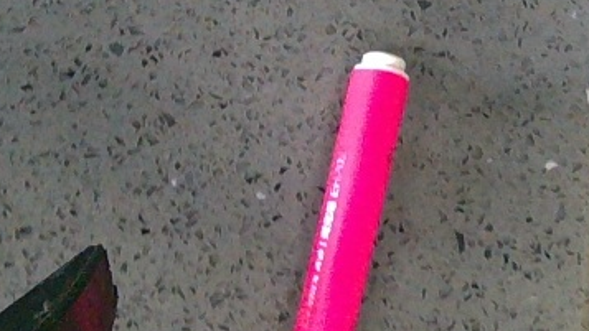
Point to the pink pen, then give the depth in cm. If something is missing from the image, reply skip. (348, 252), 16.2 centimetres
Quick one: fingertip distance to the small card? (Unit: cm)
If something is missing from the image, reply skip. skip
